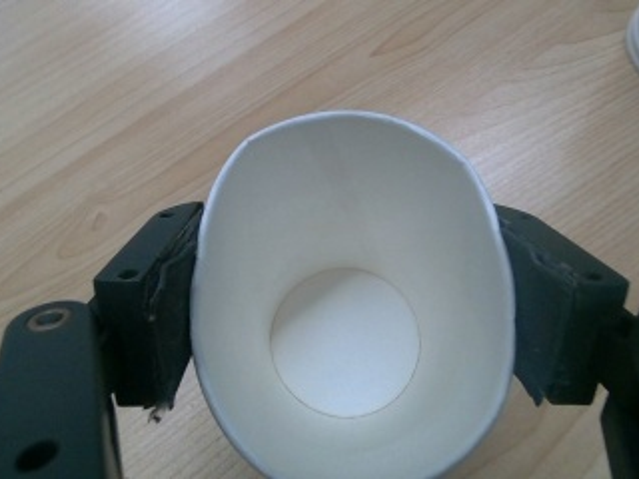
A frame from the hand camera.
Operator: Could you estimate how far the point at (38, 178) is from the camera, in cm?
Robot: Depth: 21.1 centimetres.
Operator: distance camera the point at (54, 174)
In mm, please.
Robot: I'd say 211 millimetres.
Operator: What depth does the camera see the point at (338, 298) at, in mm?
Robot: Looks like 155 millimetres.
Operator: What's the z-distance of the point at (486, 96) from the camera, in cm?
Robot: Approximately 20.0 centimetres.
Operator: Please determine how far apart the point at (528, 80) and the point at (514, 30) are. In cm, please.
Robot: Estimated: 3.1 centimetres.
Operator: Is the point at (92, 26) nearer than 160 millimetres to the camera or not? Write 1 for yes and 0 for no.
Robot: 0
